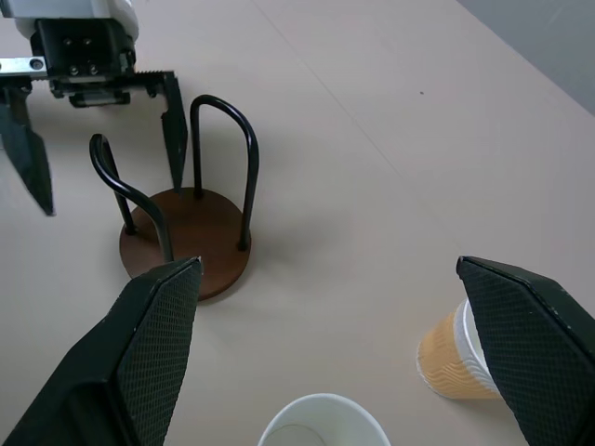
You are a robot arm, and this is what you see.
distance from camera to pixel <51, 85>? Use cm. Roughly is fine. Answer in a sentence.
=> Pixel <51, 85> has a depth from the camera of 21 centimetres.
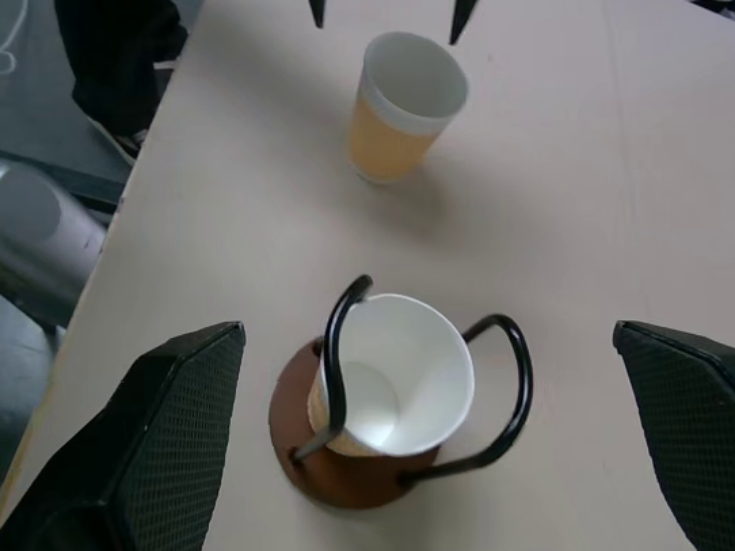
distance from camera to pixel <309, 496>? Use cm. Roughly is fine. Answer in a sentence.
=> Pixel <309, 496> has a depth from the camera of 29 centimetres.
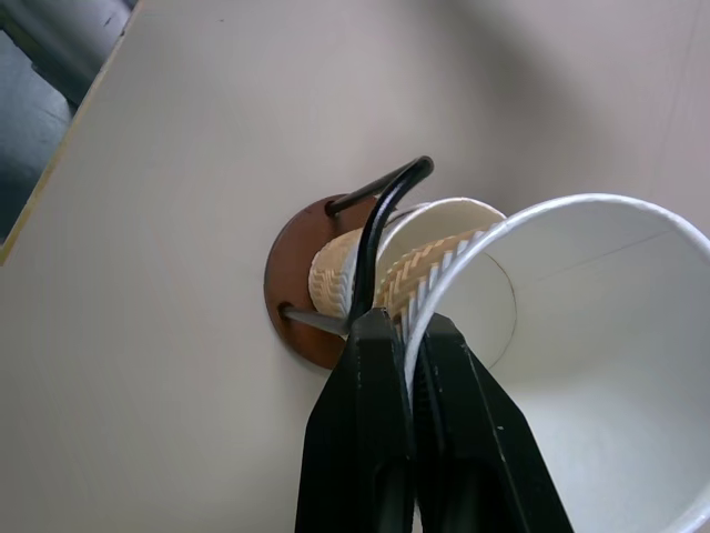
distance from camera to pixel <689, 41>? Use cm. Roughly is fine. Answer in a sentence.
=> Pixel <689, 41> has a depth from the camera of 42 centimetres.
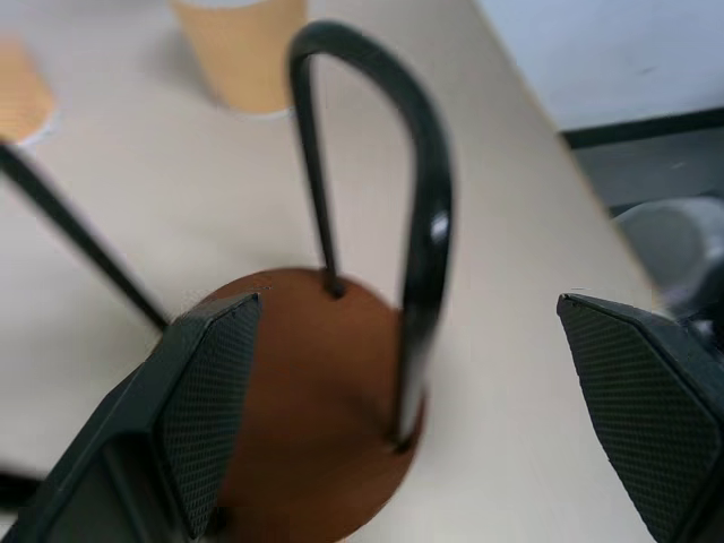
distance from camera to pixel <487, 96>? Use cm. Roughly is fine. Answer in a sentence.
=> Pixel <487, 96> has a depth from the camera of 26 centimetres.
